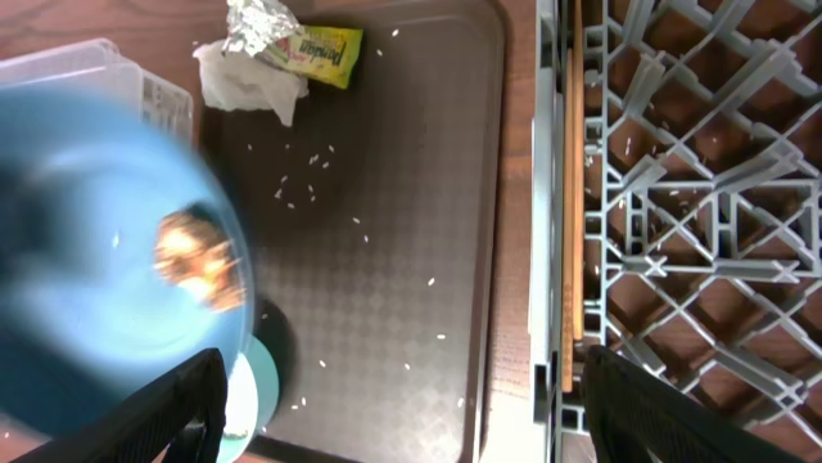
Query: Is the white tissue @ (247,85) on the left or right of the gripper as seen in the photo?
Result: Left
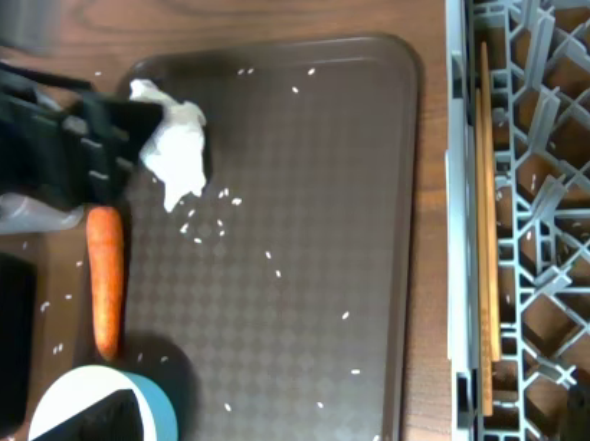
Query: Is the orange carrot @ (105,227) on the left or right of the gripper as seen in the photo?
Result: Left
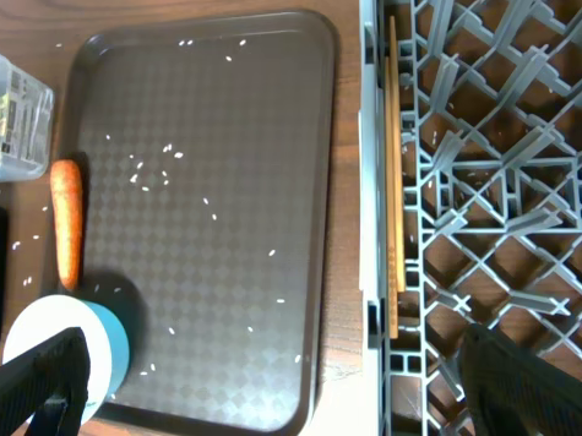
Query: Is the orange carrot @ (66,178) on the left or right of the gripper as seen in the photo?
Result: Left
